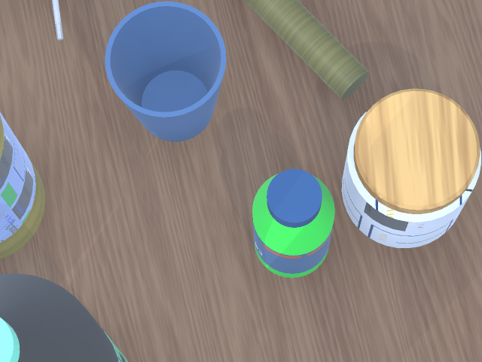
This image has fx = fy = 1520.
Does the cup at (167,68) or the bottle at (292,222) sit farther from the camera? The cup
Let me know the depth of the jar at (410,167). 84.5 centimetres
Tell me how far into the scene the spot at (462,237) sits, measured from the camera. 94.1 centimetres
Along the viewing direction, how far away is the spot at (416,231)? 88.3 centimetres
Estimate depth: the spot at (103,142). 96.0 centimetres
Camera-to-spot at (200,85) range? 96.3 centimetres
